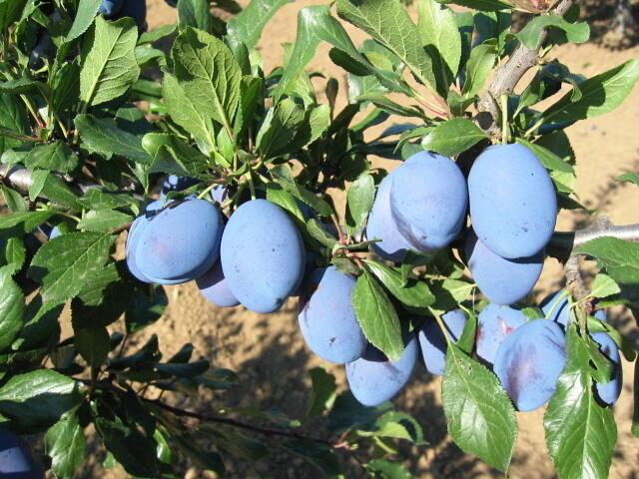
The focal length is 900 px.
width of the green leaf at 477,410 in scene (cm) = 2.8
the plum at 511,201 width (real) (cm) = 3.4
the green leaf at 477,410 longest dimension (cm) = 6.1
